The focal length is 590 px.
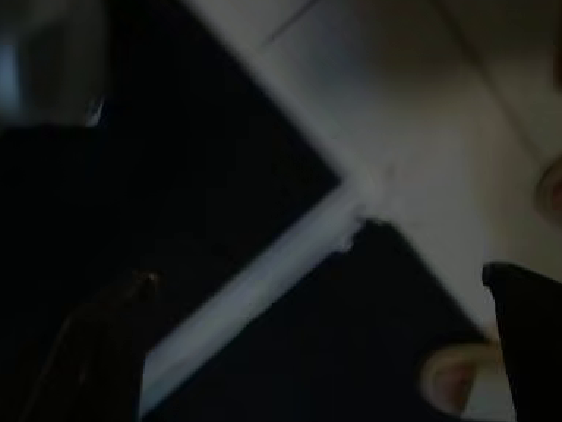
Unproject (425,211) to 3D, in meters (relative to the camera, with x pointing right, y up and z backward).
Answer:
(0.170, -0.002, -0.700)

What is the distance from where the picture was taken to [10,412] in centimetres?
6.5

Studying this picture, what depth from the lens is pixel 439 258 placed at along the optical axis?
0.72m

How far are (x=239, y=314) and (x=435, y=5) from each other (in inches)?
15.73

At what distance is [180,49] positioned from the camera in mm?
570

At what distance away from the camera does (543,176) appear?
2.392ft

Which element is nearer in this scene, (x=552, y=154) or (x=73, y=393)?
(x=73, y=393)

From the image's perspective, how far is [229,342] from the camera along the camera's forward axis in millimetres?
686

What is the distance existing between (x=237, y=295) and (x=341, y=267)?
0.409ft

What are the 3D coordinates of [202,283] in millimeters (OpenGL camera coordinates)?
(-87, -81, -655)

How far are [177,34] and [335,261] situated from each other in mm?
305

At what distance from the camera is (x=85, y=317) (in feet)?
0.28

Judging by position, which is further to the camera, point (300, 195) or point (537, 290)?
point (300, 195)

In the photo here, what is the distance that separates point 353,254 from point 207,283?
17.2 centimetres

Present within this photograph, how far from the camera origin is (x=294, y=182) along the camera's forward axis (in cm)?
64.5

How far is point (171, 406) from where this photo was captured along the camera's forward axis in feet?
2.29

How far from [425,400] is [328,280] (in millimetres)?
239

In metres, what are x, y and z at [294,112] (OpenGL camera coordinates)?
(0.015, 0.103, -0.621)

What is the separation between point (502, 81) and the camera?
2.202 feet

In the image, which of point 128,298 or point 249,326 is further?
point 249,326

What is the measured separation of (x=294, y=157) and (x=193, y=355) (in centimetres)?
25.6
